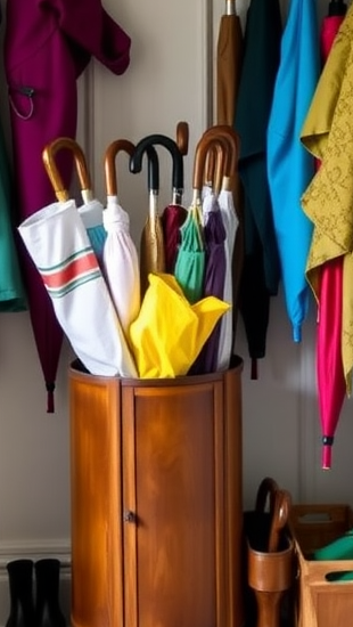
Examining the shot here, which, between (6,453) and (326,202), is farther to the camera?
(6,453)

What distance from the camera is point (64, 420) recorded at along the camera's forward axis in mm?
2995

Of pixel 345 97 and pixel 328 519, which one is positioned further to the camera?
pixel 328 519

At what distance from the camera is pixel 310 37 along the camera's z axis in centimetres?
268

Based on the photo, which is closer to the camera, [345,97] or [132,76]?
[345,97]

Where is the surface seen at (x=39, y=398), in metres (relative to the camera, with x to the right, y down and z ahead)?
(-0.34, 0.21, 2.99)

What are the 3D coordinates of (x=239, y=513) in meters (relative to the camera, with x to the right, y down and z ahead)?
(0.14, 0.44, 2.64)

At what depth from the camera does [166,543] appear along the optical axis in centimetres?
253

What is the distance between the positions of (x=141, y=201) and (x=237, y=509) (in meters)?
0.80

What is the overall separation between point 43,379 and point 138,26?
0.91 metres

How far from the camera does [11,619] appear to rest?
2854 millimetres

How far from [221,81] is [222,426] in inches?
33.5

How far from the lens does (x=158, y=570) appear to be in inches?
99.9

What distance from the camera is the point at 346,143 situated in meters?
2.44

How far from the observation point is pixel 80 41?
8.86 feet

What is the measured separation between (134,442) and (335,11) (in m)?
1.11

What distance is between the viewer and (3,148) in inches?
110

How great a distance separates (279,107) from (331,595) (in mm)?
1089

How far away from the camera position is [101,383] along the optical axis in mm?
2517

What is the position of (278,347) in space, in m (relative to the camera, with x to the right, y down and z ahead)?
(0.26, 0.08, 2.97)

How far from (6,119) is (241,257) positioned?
26.5 inches
